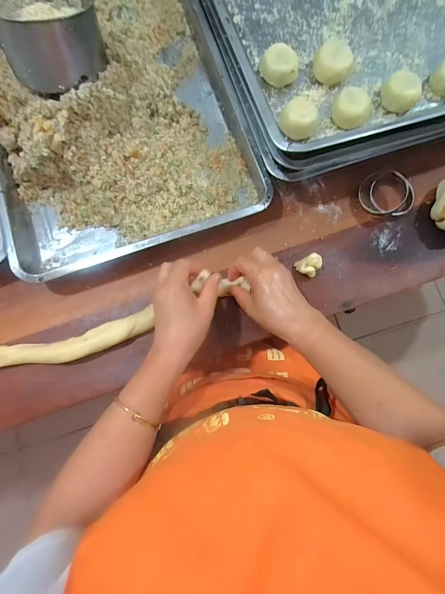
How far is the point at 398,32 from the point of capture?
0.452 m

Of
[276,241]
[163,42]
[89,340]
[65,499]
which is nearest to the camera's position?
[65,499]

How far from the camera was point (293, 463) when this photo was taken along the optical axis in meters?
0.190

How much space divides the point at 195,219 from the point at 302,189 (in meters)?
0.185

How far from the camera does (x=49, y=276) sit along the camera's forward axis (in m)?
0.415

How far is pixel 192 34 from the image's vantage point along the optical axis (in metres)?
0.506

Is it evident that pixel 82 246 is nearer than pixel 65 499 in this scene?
No

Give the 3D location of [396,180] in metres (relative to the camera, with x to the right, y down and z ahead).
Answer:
(0.283, -0.190, 0.478)

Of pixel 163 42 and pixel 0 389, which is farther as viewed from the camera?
pixel 163 42

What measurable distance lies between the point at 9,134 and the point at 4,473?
55.39 inches

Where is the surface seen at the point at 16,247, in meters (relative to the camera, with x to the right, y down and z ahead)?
(-0.304, -0.073, 0.433)

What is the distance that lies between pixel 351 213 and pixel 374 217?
0.120ft

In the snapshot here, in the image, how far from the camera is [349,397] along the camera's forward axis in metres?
0.335

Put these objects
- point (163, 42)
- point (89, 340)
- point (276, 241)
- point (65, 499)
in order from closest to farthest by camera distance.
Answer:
point (65, 499) < point (89, 340) < point (276, 241) < point (163, 42)

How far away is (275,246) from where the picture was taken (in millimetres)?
468

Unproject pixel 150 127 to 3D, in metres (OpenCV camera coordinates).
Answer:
(-0.117, -0.276, 0.477)

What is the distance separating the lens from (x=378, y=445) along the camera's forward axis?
0.223m

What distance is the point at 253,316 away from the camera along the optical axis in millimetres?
383

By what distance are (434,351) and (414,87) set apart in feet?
3.406

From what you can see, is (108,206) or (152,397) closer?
(152,397)

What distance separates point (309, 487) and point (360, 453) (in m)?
0.060

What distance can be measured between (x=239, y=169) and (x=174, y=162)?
10.4cm

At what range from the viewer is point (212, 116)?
0.493 metres
